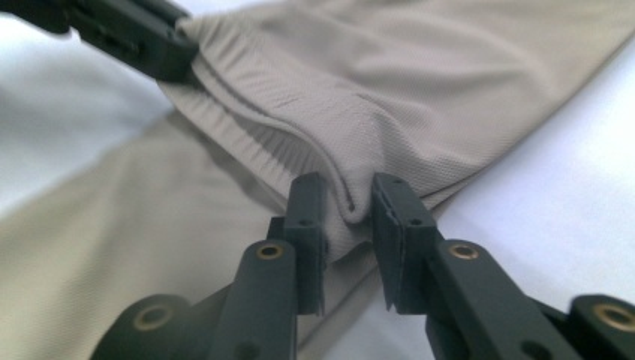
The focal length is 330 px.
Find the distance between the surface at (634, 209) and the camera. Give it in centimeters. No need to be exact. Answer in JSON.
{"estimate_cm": 12}

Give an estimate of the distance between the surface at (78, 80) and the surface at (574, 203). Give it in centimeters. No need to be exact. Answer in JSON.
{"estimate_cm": 26}

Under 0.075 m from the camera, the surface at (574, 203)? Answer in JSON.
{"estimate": false}

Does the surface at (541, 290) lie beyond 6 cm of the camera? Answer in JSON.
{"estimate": true}

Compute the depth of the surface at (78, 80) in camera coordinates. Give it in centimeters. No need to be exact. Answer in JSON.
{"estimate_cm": 19}

